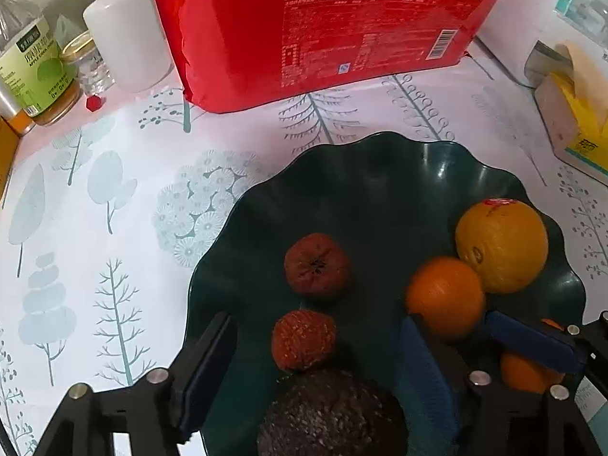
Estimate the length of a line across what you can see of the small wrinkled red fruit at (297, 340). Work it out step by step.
True span ≈ 2.8 cm
Opposite edges: (271, 340), (335, 340)
Span in pixels = 335 − 271 = 64 px
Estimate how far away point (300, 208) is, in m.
0.158
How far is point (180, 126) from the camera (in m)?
0.200
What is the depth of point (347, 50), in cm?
17.8
